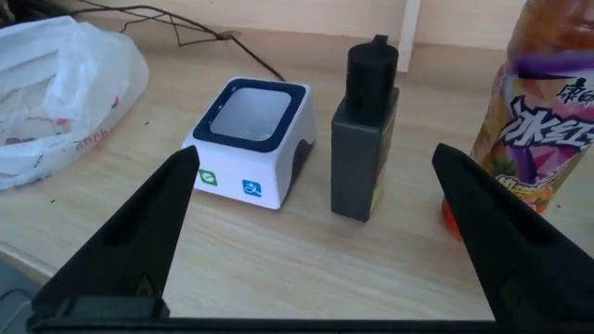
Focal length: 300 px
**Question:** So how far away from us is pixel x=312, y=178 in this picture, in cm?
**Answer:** ~31.2 centimetres.

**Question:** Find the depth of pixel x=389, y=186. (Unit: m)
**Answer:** ~0.300 metres.

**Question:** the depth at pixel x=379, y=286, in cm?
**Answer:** ~23.4 centimetres.

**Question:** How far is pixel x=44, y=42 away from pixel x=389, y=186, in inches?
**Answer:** ~21.7 inches.

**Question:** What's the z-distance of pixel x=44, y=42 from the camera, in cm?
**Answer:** ~46.5 centimetres.

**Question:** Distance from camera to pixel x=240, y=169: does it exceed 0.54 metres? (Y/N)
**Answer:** N.

